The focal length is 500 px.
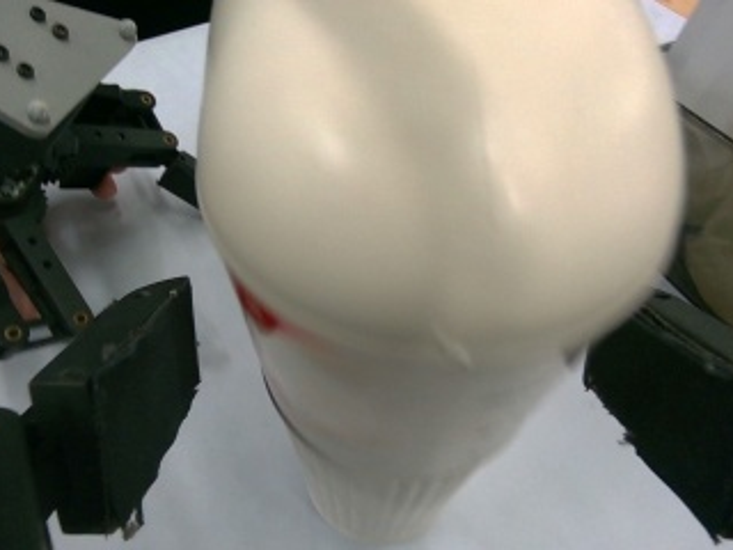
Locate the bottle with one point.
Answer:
(413, 285)

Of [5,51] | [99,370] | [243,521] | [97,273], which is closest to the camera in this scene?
[99,370]

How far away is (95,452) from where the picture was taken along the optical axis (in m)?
0.063

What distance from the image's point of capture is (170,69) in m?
0.343

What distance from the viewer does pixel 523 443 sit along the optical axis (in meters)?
0.205

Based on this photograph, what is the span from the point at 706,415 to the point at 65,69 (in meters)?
0.181

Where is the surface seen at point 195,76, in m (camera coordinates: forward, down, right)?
(0.341, -0.138, -0.119)

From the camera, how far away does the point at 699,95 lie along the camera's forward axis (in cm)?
20.6

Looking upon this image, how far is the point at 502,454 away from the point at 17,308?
19.7cm

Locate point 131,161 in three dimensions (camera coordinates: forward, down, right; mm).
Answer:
(229, -53, -111)

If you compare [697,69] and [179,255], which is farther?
[179,255]

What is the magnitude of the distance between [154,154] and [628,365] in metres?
0.220

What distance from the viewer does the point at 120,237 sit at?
0.862ft

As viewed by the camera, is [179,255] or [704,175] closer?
[704,175]

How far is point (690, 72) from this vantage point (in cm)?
20.6

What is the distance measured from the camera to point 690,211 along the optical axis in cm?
22.1

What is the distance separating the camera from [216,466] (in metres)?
0.198
